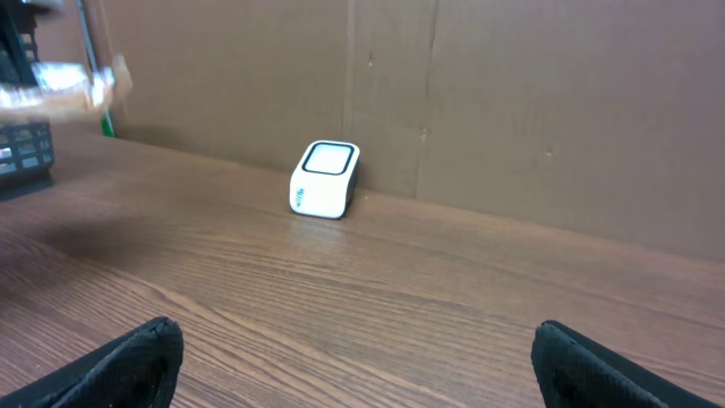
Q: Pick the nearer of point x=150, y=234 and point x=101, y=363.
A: point x=101, y=363
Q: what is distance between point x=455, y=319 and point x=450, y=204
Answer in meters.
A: 0.289
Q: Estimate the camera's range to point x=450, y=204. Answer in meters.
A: 0.634
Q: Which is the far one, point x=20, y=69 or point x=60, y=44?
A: point x=60, y=44
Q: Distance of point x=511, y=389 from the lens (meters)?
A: 0.301
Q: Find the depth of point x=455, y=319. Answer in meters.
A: 0.376
